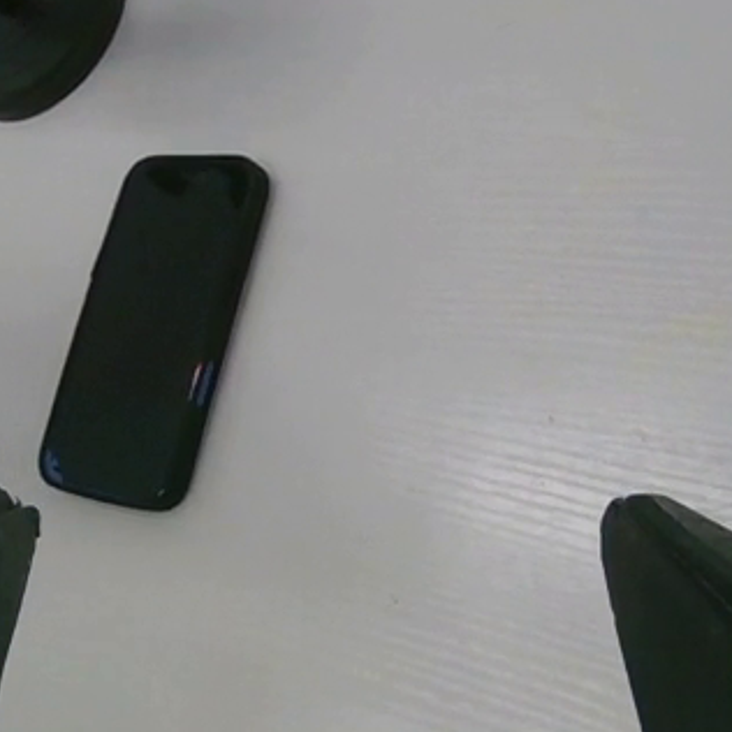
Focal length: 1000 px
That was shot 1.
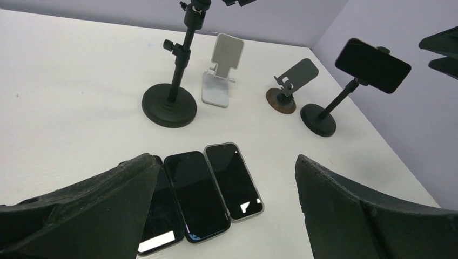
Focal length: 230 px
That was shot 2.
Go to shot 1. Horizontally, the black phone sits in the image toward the left.
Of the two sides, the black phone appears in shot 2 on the right.
